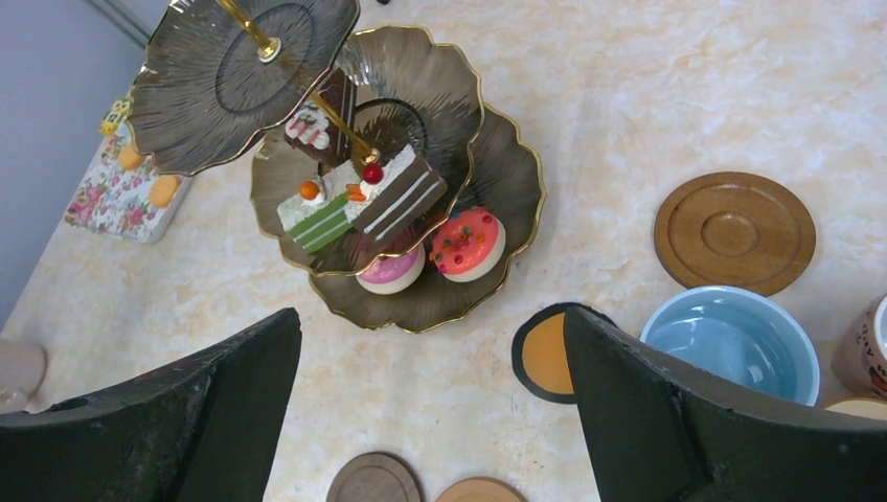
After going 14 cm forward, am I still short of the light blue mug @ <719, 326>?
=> nope
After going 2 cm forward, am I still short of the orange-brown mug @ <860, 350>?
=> yep
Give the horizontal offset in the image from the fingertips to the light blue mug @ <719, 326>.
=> right 8.0 in
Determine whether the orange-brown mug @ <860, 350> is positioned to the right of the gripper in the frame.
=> yep
